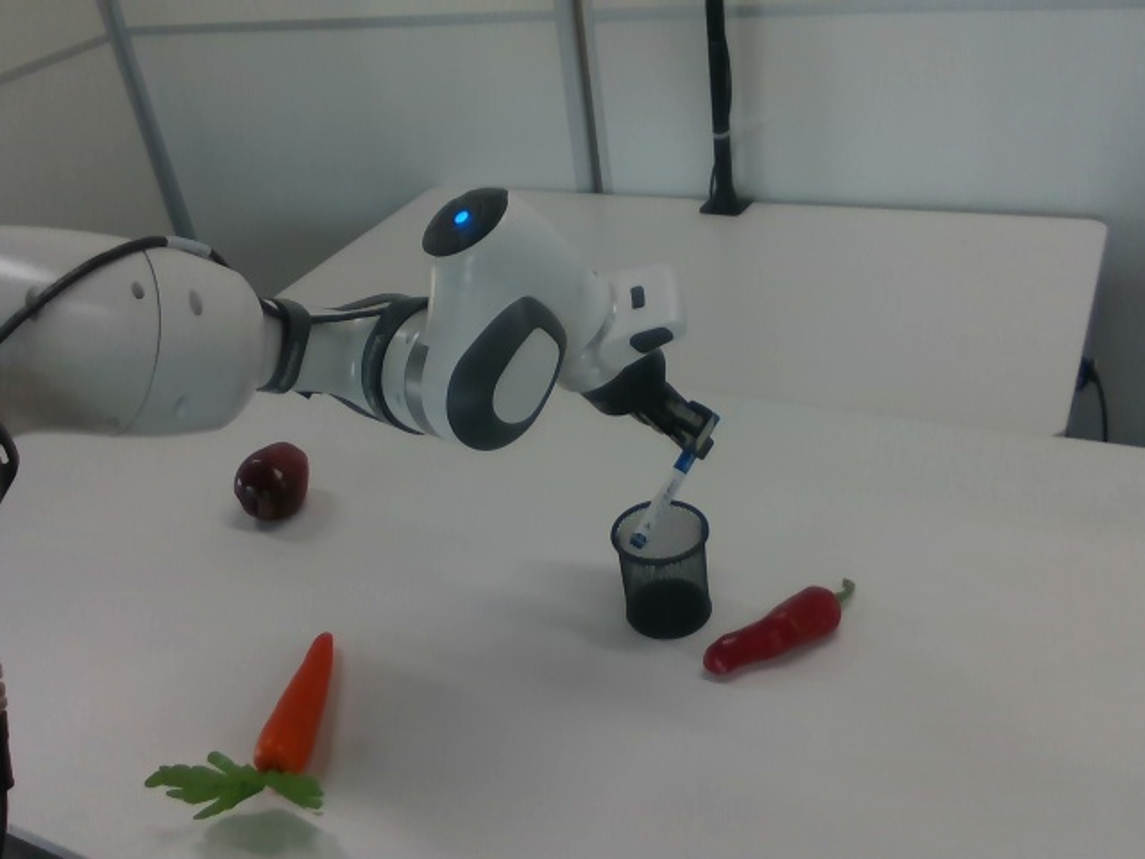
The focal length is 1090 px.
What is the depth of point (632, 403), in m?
0.89
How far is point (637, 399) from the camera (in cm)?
88.7
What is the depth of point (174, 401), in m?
0.58
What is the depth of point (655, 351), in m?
0.89
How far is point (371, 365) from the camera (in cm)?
79.2
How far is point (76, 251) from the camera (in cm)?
55.3
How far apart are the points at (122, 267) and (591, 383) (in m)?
0.38
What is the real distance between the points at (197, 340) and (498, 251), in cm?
23.1
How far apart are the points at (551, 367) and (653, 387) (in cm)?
14.2
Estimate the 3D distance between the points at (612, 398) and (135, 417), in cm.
39.9
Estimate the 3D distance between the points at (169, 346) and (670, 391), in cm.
44.5
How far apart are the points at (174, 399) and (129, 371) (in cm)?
2.9
